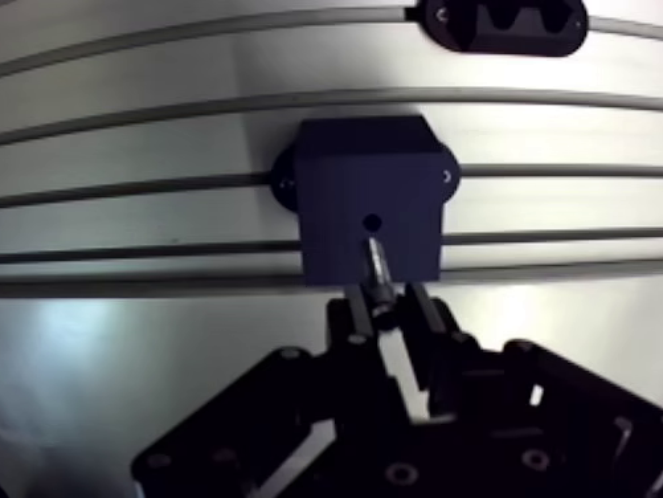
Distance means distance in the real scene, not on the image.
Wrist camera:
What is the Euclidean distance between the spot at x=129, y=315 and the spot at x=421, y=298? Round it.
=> about 27cm
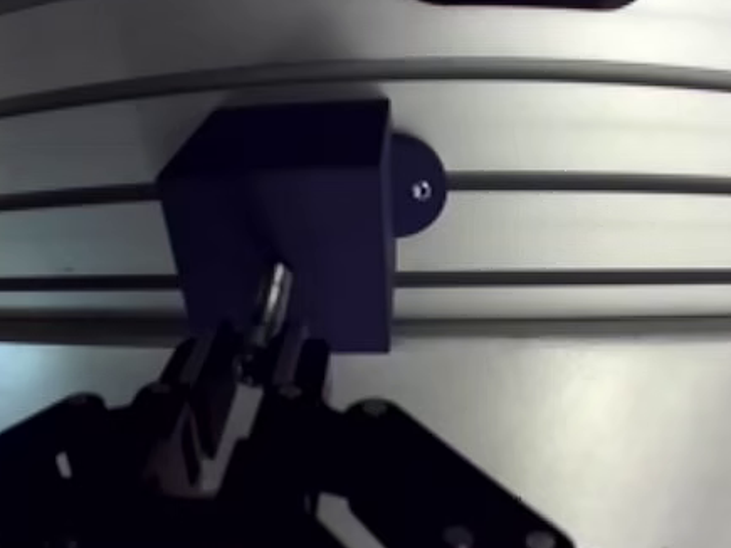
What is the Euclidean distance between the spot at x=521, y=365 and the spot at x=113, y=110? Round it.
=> about 23cm
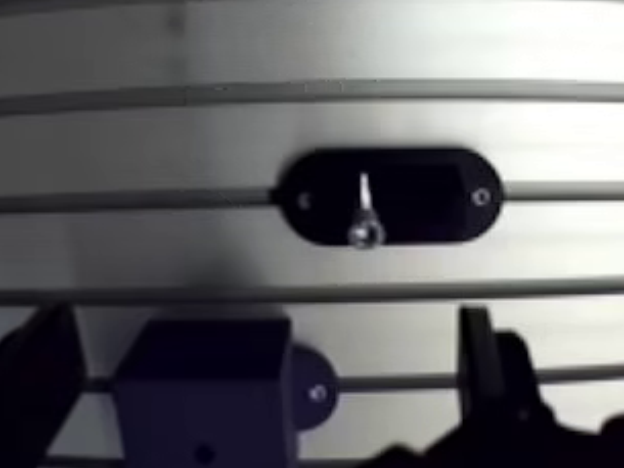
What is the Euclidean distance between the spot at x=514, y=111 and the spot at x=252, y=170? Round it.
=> about 13cm
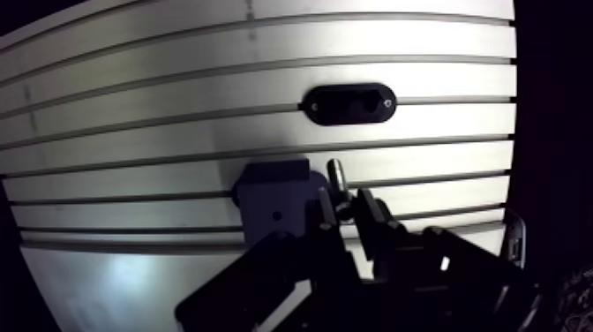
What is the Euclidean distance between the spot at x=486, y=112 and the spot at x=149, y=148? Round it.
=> about 43cm
